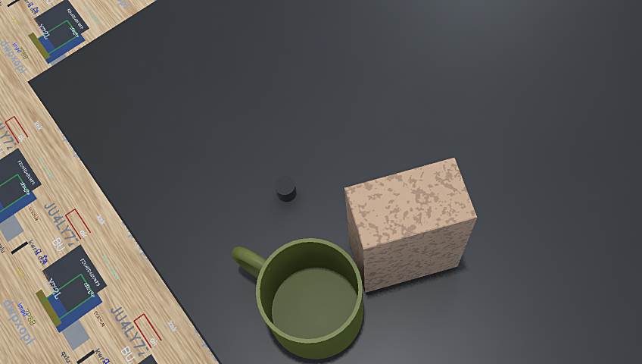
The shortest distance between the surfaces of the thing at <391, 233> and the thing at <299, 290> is 4 mm.
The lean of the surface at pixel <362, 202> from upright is 90 deg.
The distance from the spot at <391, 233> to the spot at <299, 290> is 145 mm.
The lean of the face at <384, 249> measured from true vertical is 0 deg.
